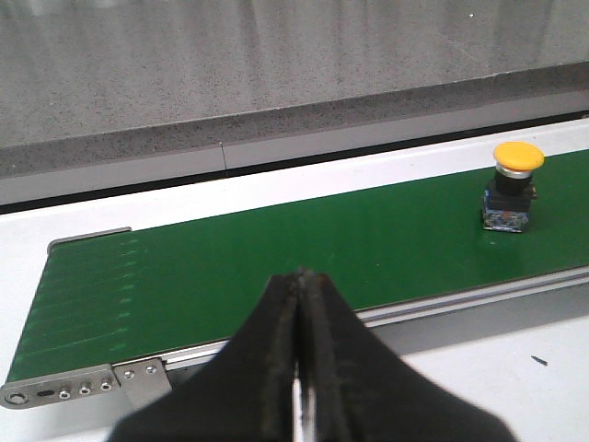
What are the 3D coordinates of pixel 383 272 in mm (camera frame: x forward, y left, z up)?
(378, -74, -60)

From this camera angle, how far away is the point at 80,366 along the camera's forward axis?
0.327 m

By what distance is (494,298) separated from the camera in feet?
1.200

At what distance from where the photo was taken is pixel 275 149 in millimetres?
624

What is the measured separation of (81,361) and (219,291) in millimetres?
111

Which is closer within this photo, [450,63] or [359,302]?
[359,302]

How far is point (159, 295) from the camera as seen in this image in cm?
37.6

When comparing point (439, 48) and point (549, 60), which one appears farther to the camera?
point (439, 48)

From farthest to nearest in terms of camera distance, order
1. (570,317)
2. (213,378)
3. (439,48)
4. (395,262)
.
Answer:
(439,48), (570,317), (395,262), (213,378)

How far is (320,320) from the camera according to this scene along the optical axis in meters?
0.091

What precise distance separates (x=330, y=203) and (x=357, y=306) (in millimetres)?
132

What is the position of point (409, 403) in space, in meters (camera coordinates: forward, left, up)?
(0.063, -0.016, -0.028)

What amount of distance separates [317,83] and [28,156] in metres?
0.377

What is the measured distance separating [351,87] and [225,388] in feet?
1.886

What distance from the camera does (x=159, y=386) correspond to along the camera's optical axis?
1.135 ft

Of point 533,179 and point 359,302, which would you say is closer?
point 359,302

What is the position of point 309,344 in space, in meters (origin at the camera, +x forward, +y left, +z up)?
(0.093, -0.003, -0.030)

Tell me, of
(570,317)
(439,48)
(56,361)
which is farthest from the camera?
(439,48)

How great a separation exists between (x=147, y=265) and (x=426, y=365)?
0.256m

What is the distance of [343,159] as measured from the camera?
65.3cm

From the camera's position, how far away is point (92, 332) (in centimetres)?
35.1

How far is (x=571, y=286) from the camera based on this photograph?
377mm
